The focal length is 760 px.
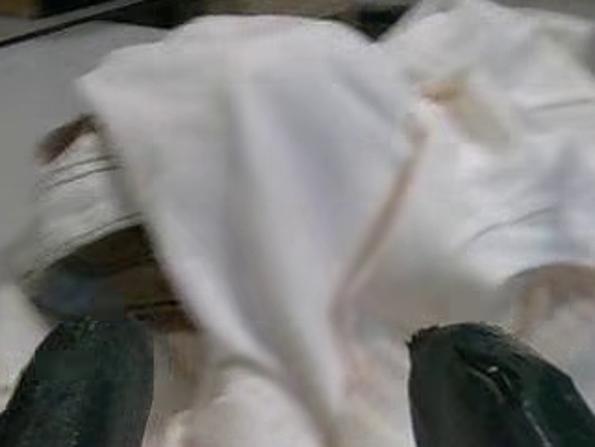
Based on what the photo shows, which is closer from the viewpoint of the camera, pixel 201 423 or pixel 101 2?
pixel 201 423

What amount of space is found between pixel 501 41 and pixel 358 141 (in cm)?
15.2

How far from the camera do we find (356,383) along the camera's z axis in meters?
0.19

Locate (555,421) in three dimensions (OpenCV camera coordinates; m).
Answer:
(0.024, 0.019, 0.072)

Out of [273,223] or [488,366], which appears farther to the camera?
[273,223]

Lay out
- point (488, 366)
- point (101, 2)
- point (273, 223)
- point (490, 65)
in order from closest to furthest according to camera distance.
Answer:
point (488, 366)
point (273, 223)
point (490, 65)
point (101, 2)

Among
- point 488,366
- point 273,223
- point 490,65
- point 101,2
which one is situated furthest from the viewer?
point 101,2

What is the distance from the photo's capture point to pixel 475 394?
0.08 metres

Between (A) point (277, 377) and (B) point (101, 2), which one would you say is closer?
(A) point (277, 377)

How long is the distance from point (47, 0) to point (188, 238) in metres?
0.79

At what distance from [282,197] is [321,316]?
0.165 ft

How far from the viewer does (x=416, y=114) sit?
27.2cm

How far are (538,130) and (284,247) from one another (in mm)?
124

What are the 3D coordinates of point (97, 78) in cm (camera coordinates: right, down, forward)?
(-8.1, -5.8, 30.3)

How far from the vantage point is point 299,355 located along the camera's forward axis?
205 millimetres

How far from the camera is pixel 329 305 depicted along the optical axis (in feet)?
0.72

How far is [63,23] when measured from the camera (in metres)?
0.91

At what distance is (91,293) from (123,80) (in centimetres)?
8.4

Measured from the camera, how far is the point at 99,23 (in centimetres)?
90.5

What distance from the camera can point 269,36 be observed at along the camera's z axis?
0.947ft

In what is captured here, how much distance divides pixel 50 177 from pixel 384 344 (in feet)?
0.46

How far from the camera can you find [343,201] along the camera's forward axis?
0.26 m

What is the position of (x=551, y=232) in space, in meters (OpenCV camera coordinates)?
(0.078, 0.003, 0.242)
